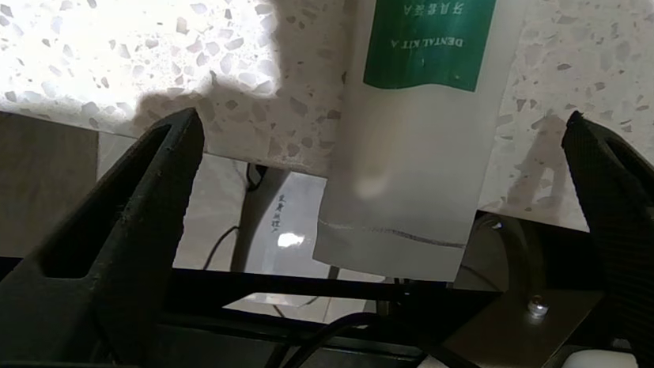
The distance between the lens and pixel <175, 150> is 4 in.
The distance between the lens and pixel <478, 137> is 5 in.
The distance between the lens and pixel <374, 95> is 5 in.
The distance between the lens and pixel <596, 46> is 5 in.
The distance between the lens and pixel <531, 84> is 5 in.
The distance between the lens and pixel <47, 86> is 5 in.
